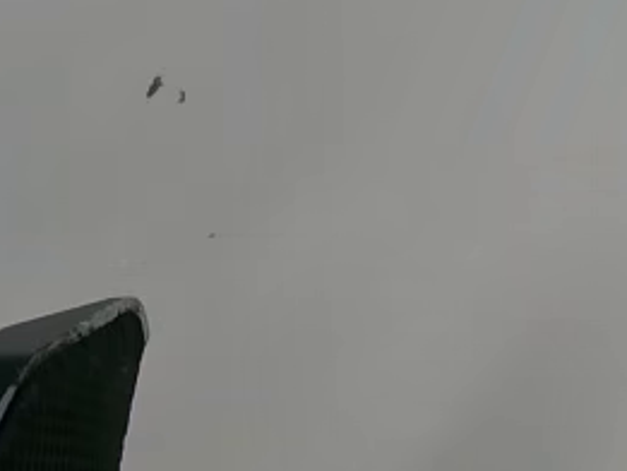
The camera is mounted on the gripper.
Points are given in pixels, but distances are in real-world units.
Operator: Any idea how far the point at (505, 438) is from the point at (106, 431)?
Robot: About 3.4 inches, straight-line.
Operator: If I'm looking through this camera, how far away is the point at (87, 392)?
Robot: Maybe 3.4 inches.
Operator: Which of the point at (589, 464) and the point at (152, 150) is at the front, depth-wise?
Robot: Looks like the point at (589, 464).
